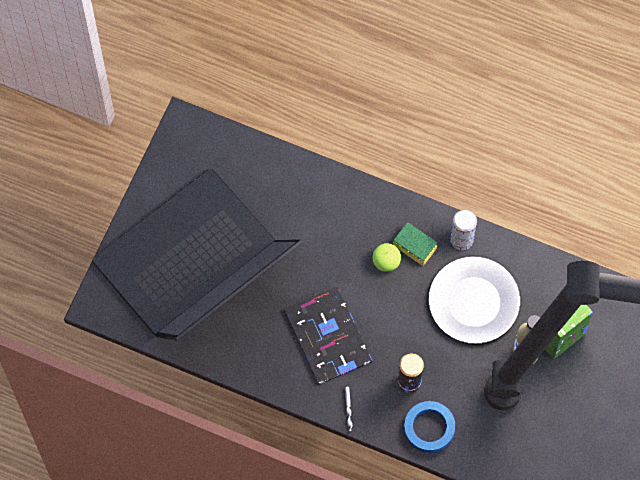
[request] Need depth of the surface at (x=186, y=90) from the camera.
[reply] 6.37m
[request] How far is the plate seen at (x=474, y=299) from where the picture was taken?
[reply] 5.37m
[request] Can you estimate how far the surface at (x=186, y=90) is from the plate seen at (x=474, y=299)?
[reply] 1.35m
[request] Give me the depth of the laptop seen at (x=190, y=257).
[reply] 5.39m
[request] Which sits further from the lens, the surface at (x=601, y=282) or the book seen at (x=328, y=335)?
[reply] the book seen at (x=328, y=335)
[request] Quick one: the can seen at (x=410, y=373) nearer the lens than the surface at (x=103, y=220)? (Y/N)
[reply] Y
